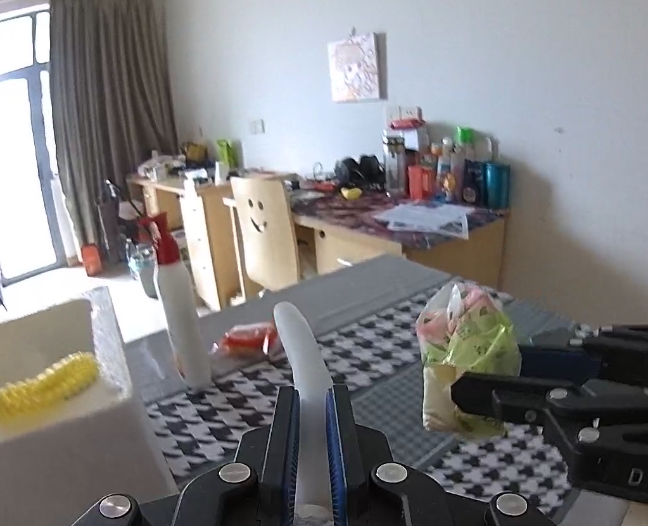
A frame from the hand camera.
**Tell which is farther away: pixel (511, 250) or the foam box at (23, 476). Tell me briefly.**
Comparing pixel (511, 250) with the foam box at (23, 476), the object at greater depth is pixel (511, 250).

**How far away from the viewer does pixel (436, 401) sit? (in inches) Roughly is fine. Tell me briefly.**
Relative to the camera, pixel (436, 401) sits at a depth of 6 in.

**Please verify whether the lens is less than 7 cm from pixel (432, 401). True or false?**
False

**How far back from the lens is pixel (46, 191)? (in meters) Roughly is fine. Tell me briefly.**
The camera is separated from pixel (46, 191) by 2.92 m.

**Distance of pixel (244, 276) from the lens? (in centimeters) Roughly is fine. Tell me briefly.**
The range from the camera to pixel (244, 276) is 164 cm.

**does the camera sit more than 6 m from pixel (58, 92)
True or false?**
False

